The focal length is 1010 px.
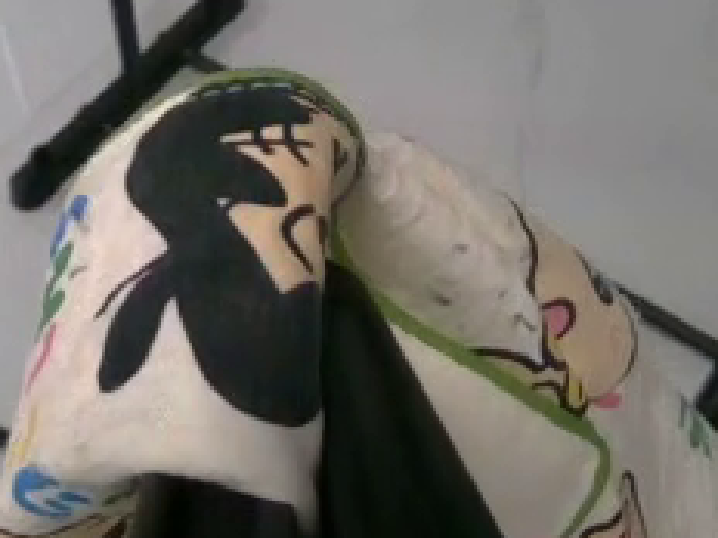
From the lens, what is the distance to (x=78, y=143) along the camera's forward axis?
1.093m

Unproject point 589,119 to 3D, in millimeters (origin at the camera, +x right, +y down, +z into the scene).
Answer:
(253, -171, 1208)

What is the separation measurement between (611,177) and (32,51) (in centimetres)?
69.6

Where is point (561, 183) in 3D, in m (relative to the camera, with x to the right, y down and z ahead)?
(0.213, -0.093, 1.158)

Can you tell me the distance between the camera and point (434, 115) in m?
1.195

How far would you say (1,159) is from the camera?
1.117 meters

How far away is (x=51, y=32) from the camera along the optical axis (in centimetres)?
121.9

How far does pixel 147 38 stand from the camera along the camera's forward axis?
1225 mm

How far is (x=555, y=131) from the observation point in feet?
3.917

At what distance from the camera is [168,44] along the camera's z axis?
1169 millimetres

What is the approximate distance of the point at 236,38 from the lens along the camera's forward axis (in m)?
1.237

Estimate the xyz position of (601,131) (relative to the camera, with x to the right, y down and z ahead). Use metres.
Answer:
(0.264, -0.155, 1.199)

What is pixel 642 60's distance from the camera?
4.123 ft
